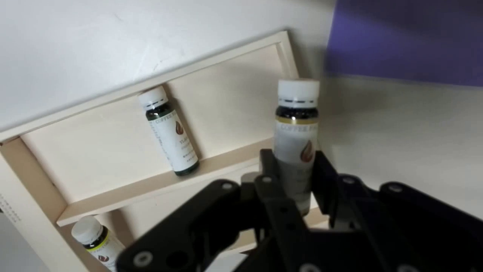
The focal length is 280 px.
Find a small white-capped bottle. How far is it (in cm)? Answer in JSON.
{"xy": [296, 129], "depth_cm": 15.1}
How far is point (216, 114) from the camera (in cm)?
24.8
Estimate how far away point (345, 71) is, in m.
0.24
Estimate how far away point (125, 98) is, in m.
0.24
